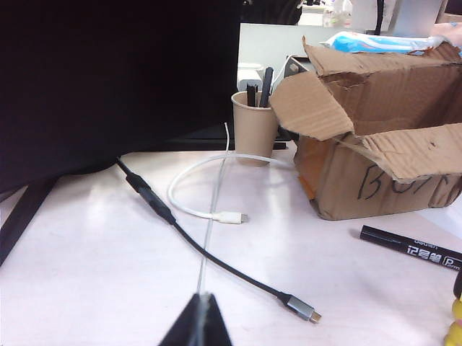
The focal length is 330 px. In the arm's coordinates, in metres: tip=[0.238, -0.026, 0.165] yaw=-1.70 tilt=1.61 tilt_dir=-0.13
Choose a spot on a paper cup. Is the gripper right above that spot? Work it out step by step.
Paper cup: at (254, 129)
Where the gripper would land: below the image
Offset right in the image ≈ 0.033 m
Offset up in the image ≈ 0.356 m
Image right, in the arm's axes = (cos(yaw), sin(yaw)) = (cos(-1.70), sin(-1.70)) = (-0.129, -0.992)
Image up, in the arm's axes = (-sin(yaw), cos(yaw)) = (0.992, -0.129)
Move = offset right · image right + offset up · image up = 0.033 · (-0.129, -0.992) + 0.356 · (0.992, -0.129) = (0.349, -0.079) m
Goal = tip + move = (0.238, -0.026) + (0.349, -0.079) = (0.587, -0.105) m
Distance to move = √(0.349² + (-0.079)²) = 0.358 m
Lined up (within 0.02 m)? 0.358 ≥ 0.02, so no
